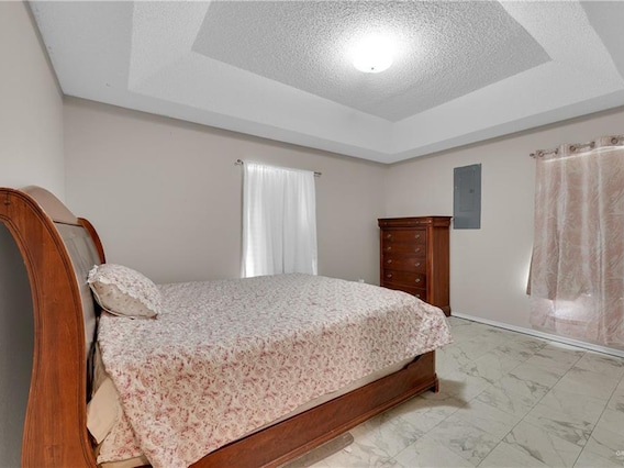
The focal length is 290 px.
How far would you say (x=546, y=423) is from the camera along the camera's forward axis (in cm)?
168

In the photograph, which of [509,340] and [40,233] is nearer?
[40,233]

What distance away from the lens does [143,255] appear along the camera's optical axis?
290 centimetres

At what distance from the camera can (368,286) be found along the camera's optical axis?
249 cm

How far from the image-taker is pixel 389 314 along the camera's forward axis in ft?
5.98

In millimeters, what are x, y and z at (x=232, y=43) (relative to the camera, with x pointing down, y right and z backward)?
(-1516, -625, -2354)

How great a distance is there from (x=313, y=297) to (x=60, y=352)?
56.3 inches

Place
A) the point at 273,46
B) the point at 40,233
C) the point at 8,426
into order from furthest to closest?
1. the point at 273,46
2. the point at 8,426
3. the point at 40,233

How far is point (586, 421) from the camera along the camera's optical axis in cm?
168

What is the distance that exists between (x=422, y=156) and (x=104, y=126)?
377 cm

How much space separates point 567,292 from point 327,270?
2.70 metres

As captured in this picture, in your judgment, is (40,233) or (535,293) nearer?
(40,233)

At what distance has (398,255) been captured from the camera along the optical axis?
419 cm

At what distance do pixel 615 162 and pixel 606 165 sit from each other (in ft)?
0.20

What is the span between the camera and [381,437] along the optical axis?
5.36 feet

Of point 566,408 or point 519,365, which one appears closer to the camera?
point 566,408

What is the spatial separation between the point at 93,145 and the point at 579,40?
3.89 metres

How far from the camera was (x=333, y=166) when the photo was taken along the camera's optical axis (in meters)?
4.18

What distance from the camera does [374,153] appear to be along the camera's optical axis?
4.04m

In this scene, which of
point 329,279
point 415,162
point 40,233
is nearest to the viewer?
point 40,233

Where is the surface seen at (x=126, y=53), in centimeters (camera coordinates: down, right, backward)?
(-122, -124, -203)

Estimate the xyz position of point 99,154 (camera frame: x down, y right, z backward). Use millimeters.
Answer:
(-714, -1896, -2723)

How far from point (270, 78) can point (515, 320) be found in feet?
12.3
